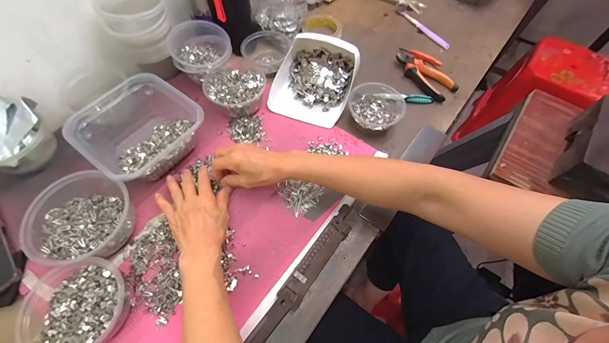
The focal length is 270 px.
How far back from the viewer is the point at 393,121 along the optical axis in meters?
0.518

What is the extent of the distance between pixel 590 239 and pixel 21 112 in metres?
0.749

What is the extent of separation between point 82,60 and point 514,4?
1.095 meters

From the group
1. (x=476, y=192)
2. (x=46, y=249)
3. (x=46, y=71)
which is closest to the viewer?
(x=476, y=192)

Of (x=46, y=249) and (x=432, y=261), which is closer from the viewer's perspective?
(x=46, y=249)

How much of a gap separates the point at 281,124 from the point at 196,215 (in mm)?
243

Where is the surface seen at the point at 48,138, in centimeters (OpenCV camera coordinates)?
(-45.2, -5.9, 48.5)

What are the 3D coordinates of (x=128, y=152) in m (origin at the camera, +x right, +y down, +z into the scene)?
(-0.317, -0.033, 0.495)

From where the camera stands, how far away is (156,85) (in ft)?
1.614

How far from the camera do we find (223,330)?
30.8 centimetres

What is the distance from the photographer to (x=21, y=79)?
484 millimetres

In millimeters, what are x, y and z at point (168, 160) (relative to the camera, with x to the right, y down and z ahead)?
(-226, -18, 457)

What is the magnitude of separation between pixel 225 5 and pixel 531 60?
118.5 centimetres

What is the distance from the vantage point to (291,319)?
393 millimetres

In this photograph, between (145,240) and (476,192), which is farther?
(145,240)

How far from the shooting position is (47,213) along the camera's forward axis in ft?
1.312

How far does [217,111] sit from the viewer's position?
0.553 m

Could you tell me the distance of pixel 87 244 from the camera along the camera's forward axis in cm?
38.1

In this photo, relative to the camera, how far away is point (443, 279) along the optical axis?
1.957 feet

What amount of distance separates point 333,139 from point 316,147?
0.037 m

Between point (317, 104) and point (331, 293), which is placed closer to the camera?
point (331, 293)

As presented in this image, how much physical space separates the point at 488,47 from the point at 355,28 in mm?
331

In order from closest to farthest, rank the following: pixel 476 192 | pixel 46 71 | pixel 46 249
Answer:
pixel 476 192, pixel 46 249, pixel 46 71
